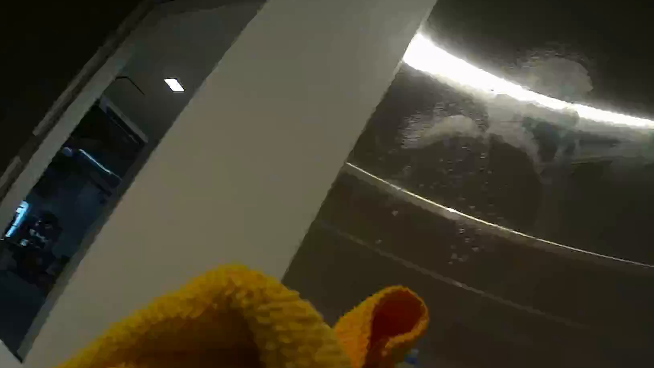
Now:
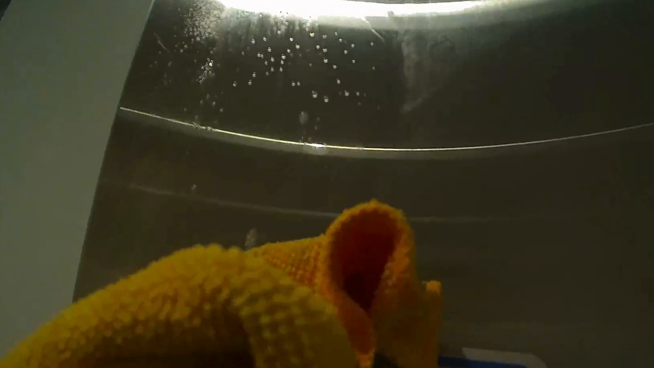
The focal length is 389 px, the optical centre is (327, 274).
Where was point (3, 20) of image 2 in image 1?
[239, 48]
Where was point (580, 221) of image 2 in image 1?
[611, 355]
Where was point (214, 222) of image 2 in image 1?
[387, 278]
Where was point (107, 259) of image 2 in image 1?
[311, 276]
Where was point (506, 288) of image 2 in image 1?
out of view
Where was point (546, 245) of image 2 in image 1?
[585, 362]
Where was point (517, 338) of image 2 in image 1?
out of view
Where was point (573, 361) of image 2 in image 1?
out of view
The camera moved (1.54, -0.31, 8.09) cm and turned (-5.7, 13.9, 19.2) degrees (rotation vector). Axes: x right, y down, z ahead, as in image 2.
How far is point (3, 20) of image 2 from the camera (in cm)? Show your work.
Match in image 1: (239, 48)
Lens distortion: too large to triangulate
Estimated depth ≈ 32.4 cm
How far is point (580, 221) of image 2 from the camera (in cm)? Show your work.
Match in image 1: (611, 355)
Lens distortion: too large to triangulate
Estimated depth ≈ 10.0 cm
